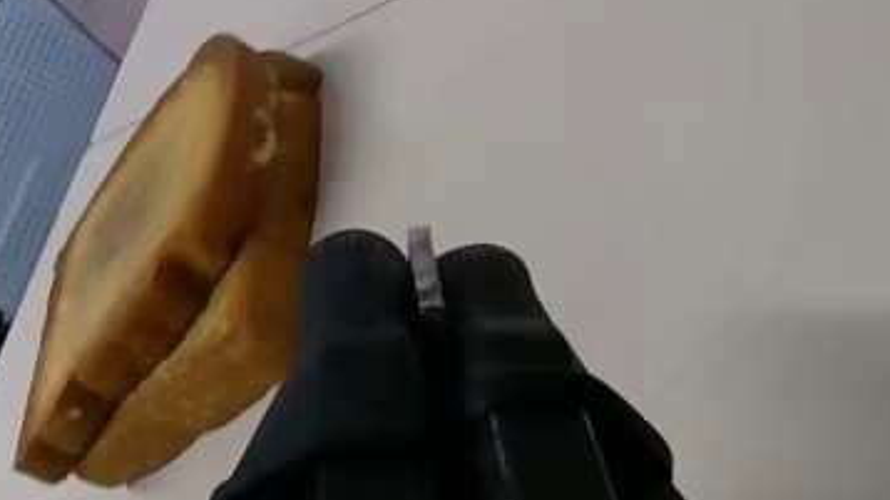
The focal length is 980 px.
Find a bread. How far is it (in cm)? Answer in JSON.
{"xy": [234, 351], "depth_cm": 25.6}
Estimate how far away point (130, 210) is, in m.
0.321
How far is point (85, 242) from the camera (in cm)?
35.8
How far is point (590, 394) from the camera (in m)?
0.070
